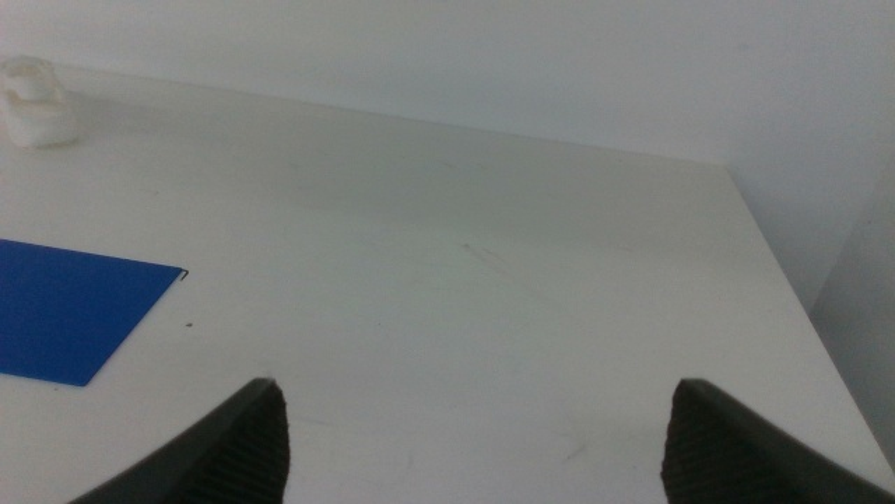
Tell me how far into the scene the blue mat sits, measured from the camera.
33.5 cm.
